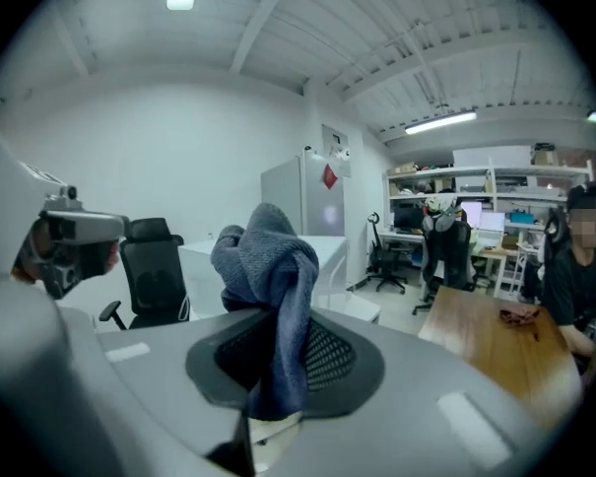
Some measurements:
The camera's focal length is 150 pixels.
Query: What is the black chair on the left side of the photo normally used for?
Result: It is normally used for sitting on, usually at a desk.
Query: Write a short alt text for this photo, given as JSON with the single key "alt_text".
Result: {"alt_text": "A blue-grey cloth bunched up in front of the camera in a white-walled workspace with desks, shelves and office chairs."}
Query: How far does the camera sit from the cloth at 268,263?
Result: 0.09 meters.
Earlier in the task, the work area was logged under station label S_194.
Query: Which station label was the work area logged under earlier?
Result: The work area was logged under station label S_194.
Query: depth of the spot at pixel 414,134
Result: 2.28 meters.
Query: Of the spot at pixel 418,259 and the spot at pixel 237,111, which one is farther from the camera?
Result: The spot at pixel 418,259.
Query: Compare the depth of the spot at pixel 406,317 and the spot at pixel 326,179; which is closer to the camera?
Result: The spot at pixel 326,179.
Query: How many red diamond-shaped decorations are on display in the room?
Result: There is one red diamond-shaped decoration.
